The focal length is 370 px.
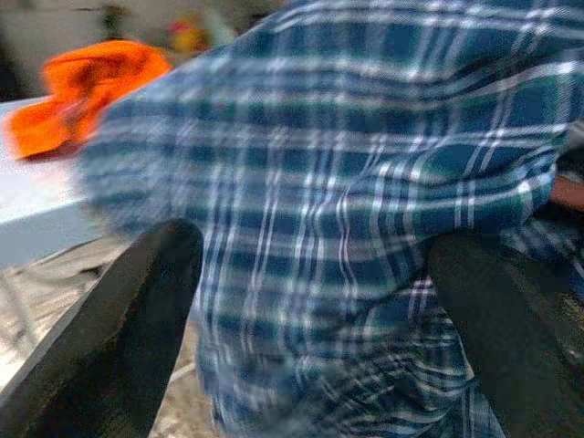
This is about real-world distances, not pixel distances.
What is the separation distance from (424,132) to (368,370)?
0.07 m

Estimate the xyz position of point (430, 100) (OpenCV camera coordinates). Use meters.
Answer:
(0.033, -0.029, 0.093)

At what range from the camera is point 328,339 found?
0.376 ft

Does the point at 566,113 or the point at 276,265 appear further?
the point at 276,265

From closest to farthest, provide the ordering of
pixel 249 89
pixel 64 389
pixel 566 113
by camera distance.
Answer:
pixel 64 389
pixel 566 113
pixel 249 89

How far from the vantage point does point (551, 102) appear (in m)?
0.08

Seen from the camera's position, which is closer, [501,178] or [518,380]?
[518,380]

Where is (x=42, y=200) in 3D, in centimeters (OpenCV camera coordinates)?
(-25.0, -1.8, 36.4)

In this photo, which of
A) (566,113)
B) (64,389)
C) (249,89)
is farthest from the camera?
(249,89)

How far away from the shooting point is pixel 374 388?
115 millimetres

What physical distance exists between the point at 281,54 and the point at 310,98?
0.01m

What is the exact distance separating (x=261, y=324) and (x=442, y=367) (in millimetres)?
55

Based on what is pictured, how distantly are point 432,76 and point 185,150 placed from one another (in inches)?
3.25

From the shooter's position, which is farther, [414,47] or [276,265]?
[276,265]

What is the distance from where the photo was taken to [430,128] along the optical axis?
9.6 centimetres

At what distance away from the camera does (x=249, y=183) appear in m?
0.12

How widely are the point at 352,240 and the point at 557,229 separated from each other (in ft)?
0.20

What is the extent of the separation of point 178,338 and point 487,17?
99mm

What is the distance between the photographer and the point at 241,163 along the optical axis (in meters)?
0.12

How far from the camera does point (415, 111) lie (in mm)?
95

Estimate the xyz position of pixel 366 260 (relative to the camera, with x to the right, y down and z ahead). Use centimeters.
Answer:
(1.8, 1.1, 9.6)

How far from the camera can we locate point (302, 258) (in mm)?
112

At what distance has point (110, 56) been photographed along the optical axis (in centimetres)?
46.3
